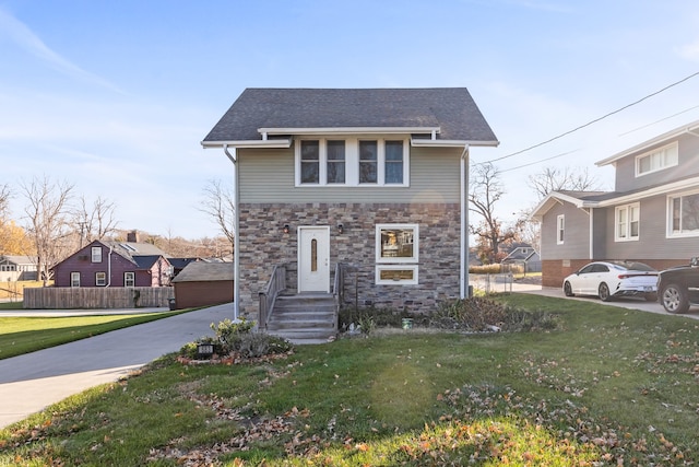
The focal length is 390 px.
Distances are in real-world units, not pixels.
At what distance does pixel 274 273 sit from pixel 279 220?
174 centimetres

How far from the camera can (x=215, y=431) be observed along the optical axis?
404cm

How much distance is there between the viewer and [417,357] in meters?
6.72

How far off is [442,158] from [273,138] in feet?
16.4

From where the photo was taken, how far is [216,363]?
269 inches

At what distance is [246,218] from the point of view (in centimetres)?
1124

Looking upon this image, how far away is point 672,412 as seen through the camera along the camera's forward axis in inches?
170

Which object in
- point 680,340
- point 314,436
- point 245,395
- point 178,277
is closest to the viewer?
point 314,436

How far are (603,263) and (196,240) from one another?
7001 cm

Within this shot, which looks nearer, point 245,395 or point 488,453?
point 488,453

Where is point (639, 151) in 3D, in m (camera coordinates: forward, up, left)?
(17.33, 3.68, -13.03)

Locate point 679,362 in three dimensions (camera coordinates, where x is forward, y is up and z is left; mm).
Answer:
(6113, -2042, -5236)

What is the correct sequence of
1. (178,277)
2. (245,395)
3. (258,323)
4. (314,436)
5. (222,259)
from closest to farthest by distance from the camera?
1. (314,436)
2. (245,395)
3. (258,323)
4. (178,277)
5. (222,259)

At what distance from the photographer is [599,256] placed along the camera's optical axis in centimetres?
1731

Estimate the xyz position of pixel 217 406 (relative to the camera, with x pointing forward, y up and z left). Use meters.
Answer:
(4.79, -2.14, 1.63)

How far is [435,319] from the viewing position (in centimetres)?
1039

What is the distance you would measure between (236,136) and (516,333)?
29.7 ft

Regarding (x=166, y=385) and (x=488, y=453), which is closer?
(x=488, y=453)

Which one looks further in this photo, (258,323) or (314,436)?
(258,323)

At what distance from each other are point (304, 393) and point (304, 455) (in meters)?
1.63

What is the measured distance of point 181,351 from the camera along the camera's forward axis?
7.58m

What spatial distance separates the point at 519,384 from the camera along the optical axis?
17.3 ft

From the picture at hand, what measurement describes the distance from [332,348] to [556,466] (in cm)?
494
